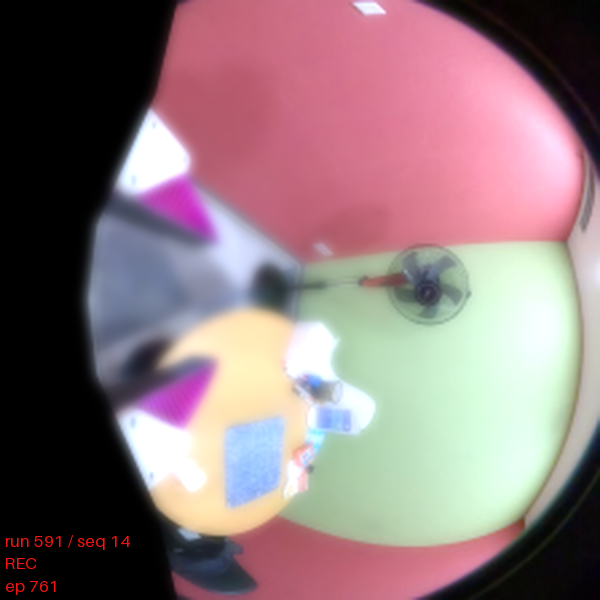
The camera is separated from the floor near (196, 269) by 1.3 metres.
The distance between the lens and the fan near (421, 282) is 1.0 metres.
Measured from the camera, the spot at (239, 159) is 1.0 metres away.
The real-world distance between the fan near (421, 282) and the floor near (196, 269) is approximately 1.2 metres.
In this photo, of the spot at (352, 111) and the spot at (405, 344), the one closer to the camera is the spot at (352, 111).
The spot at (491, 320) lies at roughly 1.1 metres from the camera.
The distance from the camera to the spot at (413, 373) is 1.4 metres.
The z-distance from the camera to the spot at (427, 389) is 1.3 metres.
